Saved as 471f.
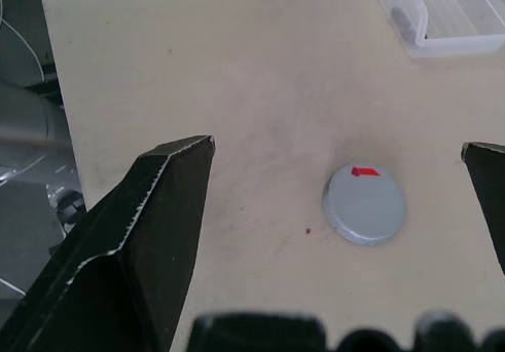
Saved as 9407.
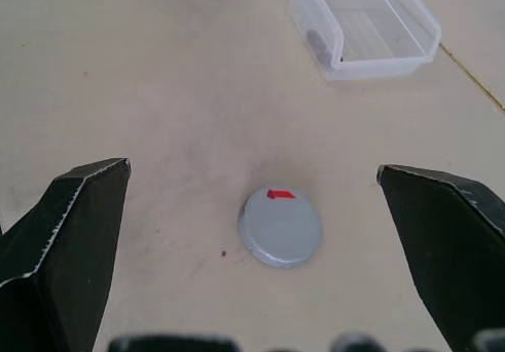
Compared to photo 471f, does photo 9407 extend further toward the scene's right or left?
right
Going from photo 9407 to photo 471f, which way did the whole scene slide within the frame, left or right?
right
